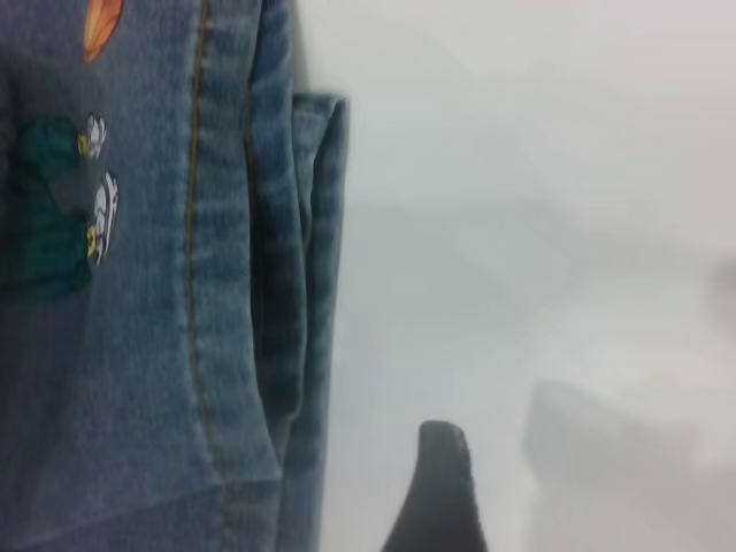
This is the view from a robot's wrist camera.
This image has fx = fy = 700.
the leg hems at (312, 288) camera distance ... 209 millimetres
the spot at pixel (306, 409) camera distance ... 207 millimetres
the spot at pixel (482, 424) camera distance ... 195 millimetres
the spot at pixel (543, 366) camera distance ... 191 millimetres
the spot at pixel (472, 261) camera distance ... 203 millimetres
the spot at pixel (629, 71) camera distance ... 193 millimetres
